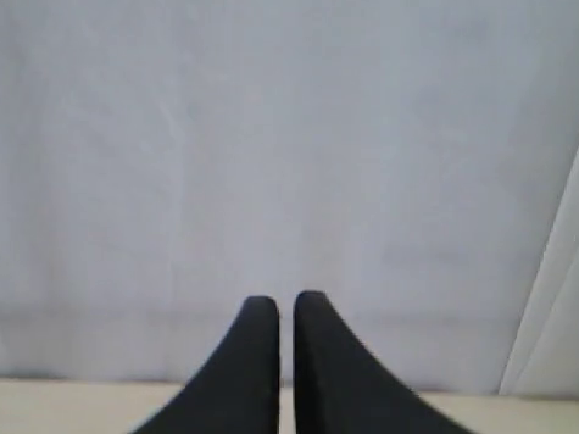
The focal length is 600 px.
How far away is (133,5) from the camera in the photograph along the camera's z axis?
63.9 cm

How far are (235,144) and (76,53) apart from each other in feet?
0.68

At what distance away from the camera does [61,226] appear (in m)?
0.75

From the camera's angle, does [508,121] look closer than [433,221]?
Yes

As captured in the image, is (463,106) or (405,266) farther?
(405,266)

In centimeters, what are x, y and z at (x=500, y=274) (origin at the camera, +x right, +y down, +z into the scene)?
(27.5, 7.5, 80.5)

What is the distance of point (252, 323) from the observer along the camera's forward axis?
101mm

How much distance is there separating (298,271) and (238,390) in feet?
2.33

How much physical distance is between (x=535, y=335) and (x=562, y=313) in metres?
0.05

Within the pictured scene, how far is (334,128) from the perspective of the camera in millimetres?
711

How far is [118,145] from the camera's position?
0.70 m

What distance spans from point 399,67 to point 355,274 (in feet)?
0.89

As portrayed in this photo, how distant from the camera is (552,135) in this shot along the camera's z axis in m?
0.73

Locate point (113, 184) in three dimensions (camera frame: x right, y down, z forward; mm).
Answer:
(-215, -40, 726)

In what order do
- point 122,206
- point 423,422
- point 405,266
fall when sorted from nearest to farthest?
1. point 423,422
2. point 122,206
3. point 405,266

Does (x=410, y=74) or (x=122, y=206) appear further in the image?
(x=122, y=206)

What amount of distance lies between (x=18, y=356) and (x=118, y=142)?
0.35 m

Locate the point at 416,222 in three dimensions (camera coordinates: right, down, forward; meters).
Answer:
(0.160, 0.007, 0.769)

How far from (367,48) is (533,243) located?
334 millimetres

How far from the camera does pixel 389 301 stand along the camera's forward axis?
81.5 centimetres

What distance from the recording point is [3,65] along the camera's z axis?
0.66 m

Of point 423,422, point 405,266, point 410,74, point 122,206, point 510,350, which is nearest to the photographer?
point 423,422

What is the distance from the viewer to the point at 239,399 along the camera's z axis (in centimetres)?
7.8
